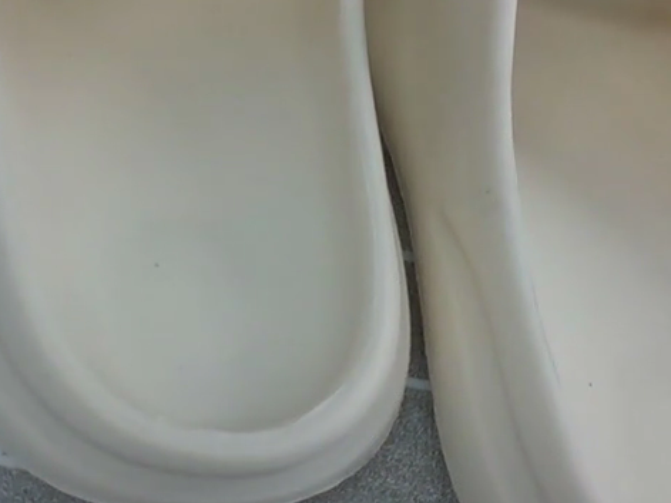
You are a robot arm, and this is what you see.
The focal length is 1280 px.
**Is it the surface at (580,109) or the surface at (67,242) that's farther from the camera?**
the surface at (580,109)

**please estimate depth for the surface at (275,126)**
28.5 centimeters

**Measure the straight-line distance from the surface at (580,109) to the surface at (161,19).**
10.2 centimeters

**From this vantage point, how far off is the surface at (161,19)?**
30.4 centimeters

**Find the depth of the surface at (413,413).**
26.7 centimeters

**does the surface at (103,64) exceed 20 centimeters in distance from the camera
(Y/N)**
Y

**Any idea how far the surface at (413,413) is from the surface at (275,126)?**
7.1 centimeters

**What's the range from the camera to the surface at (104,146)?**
27.8 centimeters

